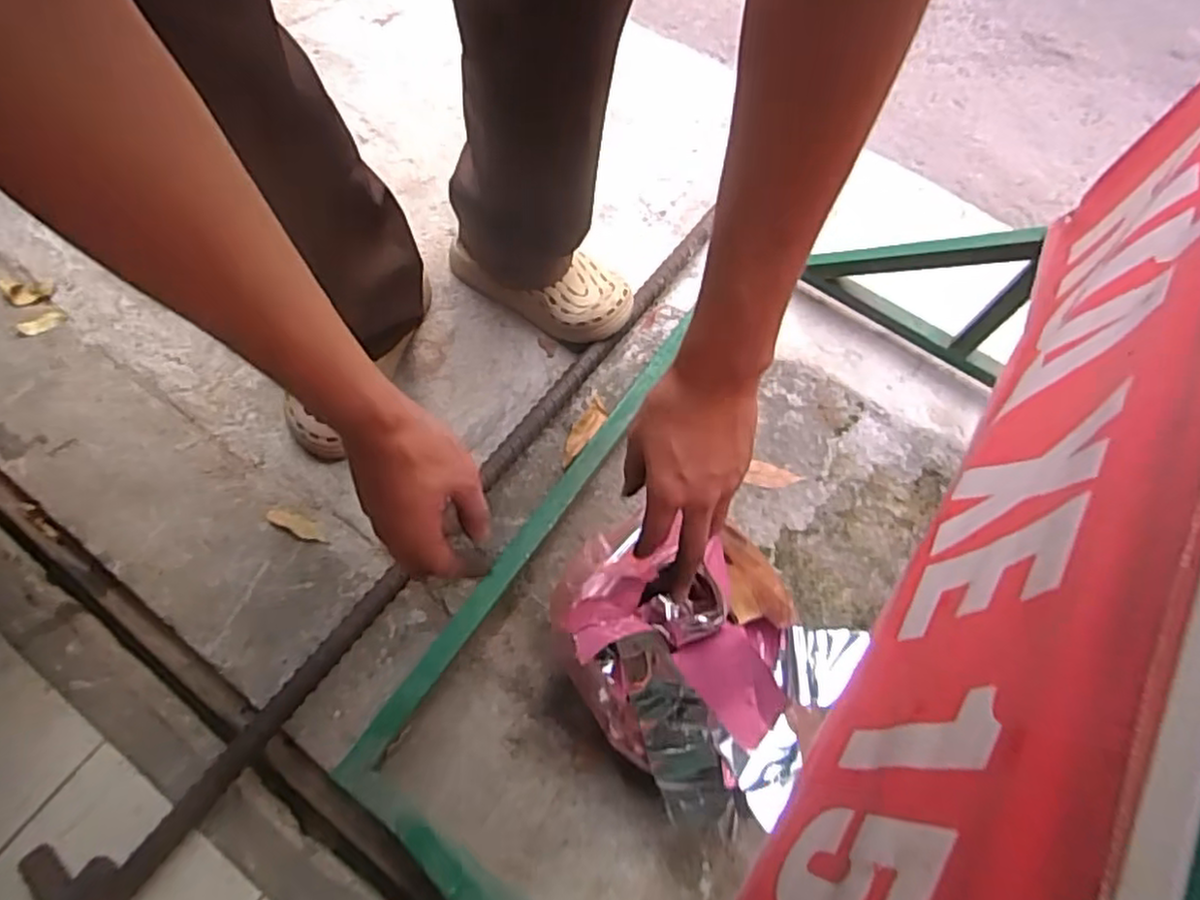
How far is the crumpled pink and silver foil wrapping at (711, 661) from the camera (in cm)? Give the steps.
Edges: (567, 575), (803, 758)
Real size: about 25.1 cm
Size in the image = sqrt((803 - 567)^2 + (758 - 575)^2) = 299 px
Focal length: about 700 px
Distance = focal length * real size / size in the image = 700 * 25.1 / 299 = 58.8 cm
